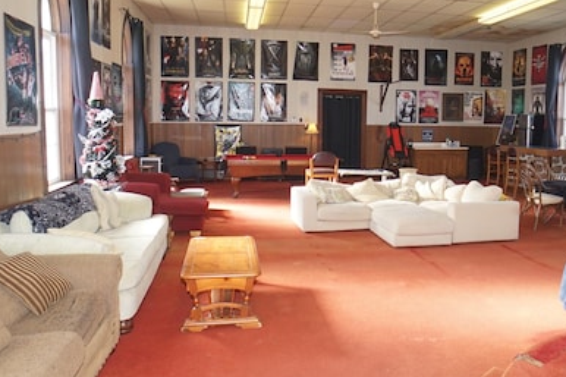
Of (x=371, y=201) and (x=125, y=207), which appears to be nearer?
(x=125, y=207)

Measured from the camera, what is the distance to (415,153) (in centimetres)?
1306

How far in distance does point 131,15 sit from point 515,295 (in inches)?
341

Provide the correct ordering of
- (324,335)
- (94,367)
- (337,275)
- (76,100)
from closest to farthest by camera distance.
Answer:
(94,367) < (324,335) < (337,275) < (76,100)

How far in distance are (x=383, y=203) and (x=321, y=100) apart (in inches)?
262

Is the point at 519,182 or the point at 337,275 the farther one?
the point at 519,182

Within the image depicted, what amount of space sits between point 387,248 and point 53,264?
3953 mm

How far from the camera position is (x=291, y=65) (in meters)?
13.3

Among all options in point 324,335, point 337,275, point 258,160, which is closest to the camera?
point 324,335

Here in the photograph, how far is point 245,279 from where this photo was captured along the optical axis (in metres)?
4.11

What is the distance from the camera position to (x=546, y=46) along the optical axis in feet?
38.7

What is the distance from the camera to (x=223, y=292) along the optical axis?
4691mm

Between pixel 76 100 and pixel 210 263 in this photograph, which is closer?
pixel 210 263

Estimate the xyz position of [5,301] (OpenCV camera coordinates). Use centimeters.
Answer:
(-156, 63, 318)

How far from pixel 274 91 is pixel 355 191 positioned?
20.3ft

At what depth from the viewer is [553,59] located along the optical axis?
11245mm

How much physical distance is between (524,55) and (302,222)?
918cm

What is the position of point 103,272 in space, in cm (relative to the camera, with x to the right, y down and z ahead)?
(-121, 57, 375)

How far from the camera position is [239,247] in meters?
4.79

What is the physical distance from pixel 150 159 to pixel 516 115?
9005 millimetres

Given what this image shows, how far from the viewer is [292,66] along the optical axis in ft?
43.6

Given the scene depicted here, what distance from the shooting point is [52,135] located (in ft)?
21.8

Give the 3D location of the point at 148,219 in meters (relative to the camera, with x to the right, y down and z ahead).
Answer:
(-1.52, 0.35, 6.20)
